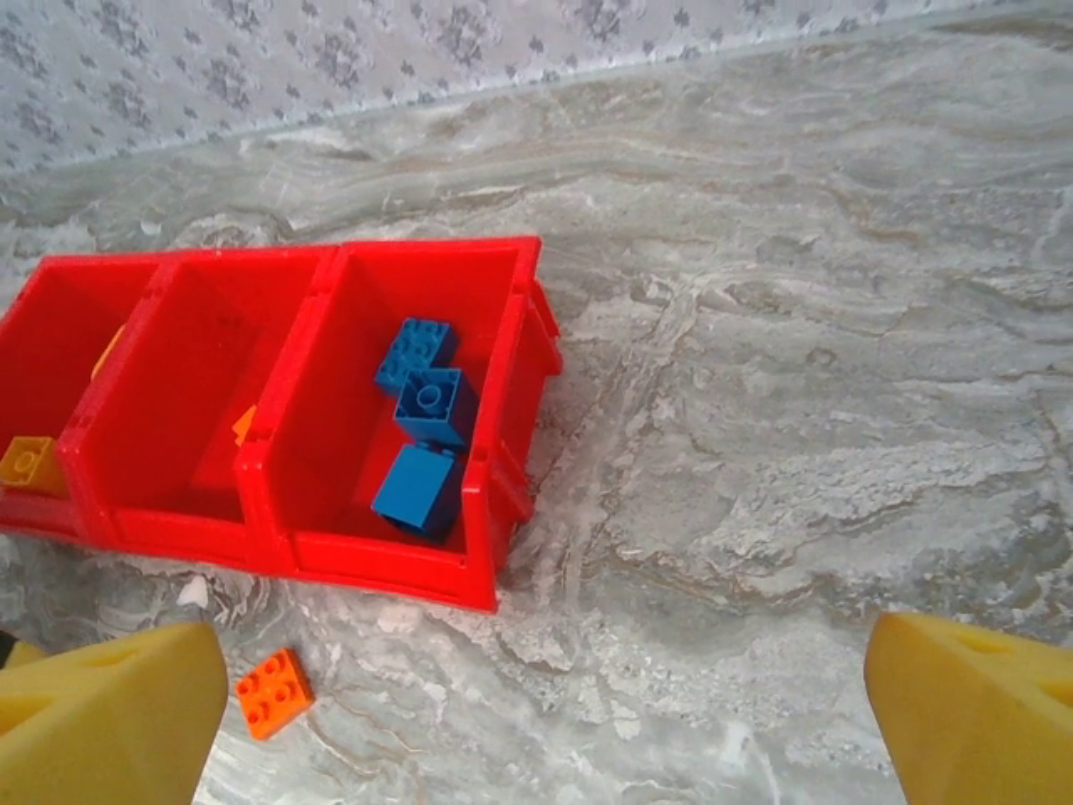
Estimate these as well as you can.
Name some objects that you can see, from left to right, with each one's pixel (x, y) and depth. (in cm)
- yellow toy brick: [31, 463], 40.1 cm
- red plastic bin: [227, 408], 43.7 cm
- orange toy brick: [277, 691], 32.2 cm
- blue toy brick: [419, 342], 39.4 cm
- blue toy brick: [421, 490], 33.0 cm
- blue toy brick: [436, 406], 34.5 cm

